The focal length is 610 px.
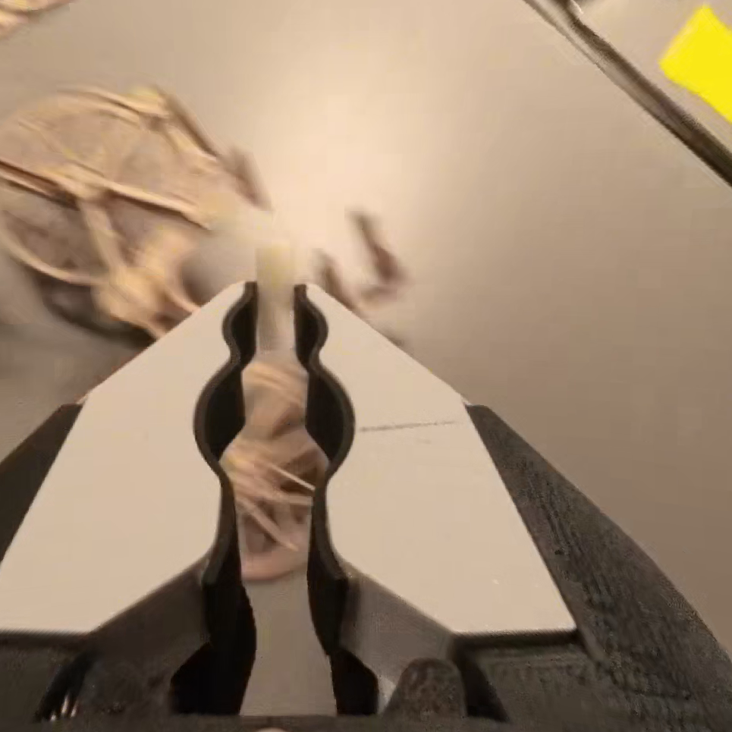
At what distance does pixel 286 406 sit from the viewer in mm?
211

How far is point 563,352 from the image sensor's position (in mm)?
287

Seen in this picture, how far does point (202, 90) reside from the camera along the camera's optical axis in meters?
0.27

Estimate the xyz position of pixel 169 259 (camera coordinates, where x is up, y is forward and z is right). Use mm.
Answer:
(38, 205, -70)

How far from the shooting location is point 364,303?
25.8 cm

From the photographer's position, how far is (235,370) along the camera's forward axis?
10.3 centimetres

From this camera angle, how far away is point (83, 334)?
0.703 feet

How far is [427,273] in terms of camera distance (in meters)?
0.28

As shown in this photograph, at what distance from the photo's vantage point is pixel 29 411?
19.9cm

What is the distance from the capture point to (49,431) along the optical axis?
8.5cm
